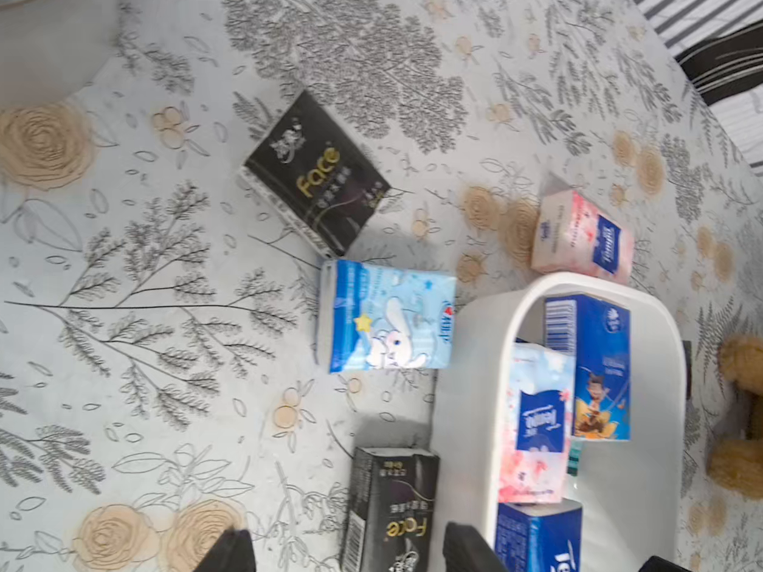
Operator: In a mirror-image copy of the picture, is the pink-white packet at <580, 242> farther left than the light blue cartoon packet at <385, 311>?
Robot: yes
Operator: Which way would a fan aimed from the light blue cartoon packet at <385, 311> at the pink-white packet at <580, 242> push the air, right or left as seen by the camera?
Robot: right
